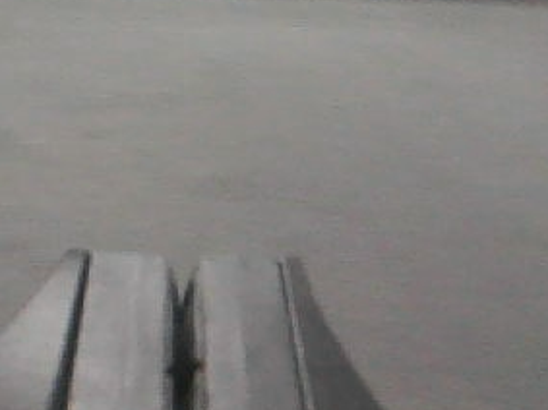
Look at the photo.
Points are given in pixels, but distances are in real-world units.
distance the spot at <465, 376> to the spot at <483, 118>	32 cm
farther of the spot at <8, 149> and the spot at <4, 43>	the spot at <4, 43>
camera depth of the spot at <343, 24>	87 cm
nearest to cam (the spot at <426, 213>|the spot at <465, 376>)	the spot at <465, 376>
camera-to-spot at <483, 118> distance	68 cm
